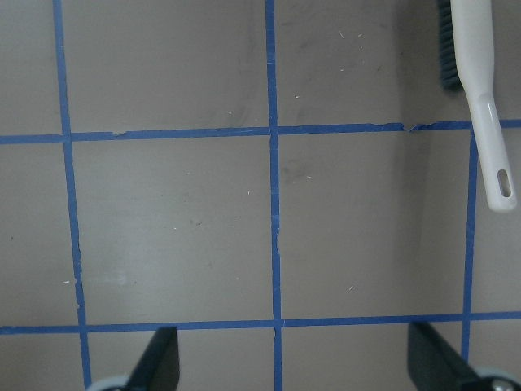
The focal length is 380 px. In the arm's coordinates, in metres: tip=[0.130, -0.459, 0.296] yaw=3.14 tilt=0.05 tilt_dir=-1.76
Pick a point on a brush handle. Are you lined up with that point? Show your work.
Brush handle: pixel (470, 14)
Going straight down, the gripper lands at: (272, 231)
Gap right in the image ≈ 0.204 m
Gap up in the image ≈ 0.225 m
Image right, in the arm's axes = (cos(yaw), sin(yaw)) = (cos(3.14), sin(3.14)) = (-1.000, 0.002)
Image up, in the arm's axes = (-sin(yaw), cos(yaw)) = (-0.002, -1.000)
Move = gap right * image right + gap up * image up = 0.204 * (-1.000, 0.002) + 0.225 * (-0.002, -1.000) = (-0.204, -0.225) m
New position = tip + move = (0.130, -0.459) + (-0.204, -0.225) = (-0.074, -0.684) m
Distance to move = sqrt((-0.204)^2 + (-0.225)^2) = 0.304 m
Lined up (within 0.02 m)? 0.304 >= 0.02, so no
